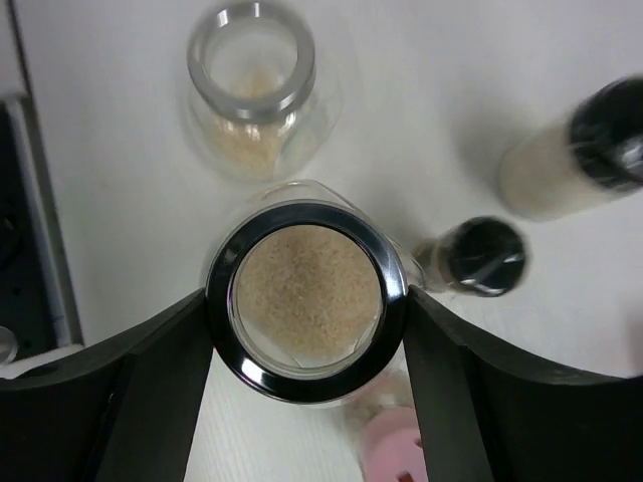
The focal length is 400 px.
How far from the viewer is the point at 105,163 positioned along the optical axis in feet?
1.00

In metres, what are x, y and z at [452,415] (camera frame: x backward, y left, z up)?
(-0.092, -0.030, -0.040)

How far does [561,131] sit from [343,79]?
0.16m

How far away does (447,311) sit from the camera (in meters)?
0.11

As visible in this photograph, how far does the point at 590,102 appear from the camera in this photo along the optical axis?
0.21 meters

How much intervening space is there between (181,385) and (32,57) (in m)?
0.34

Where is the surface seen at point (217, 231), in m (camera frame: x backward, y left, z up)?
(-0.299, 0.080, 0.009)

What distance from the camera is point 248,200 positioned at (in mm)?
302

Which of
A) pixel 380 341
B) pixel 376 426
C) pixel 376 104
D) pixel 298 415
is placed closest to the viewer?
pixel 380 341

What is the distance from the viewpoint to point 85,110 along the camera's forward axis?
31.0 centimetres

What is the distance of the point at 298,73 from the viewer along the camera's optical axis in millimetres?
203

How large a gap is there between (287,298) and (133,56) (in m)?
0.28

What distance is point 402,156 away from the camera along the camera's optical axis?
0.31m

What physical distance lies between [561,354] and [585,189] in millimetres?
133

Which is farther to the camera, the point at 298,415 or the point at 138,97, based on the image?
the point at 138,97

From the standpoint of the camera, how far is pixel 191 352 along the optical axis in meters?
0.12

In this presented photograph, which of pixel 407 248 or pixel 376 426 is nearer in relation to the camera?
pixel 376 426

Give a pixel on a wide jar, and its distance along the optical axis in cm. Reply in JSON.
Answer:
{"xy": [306, 291], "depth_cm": 13.6}
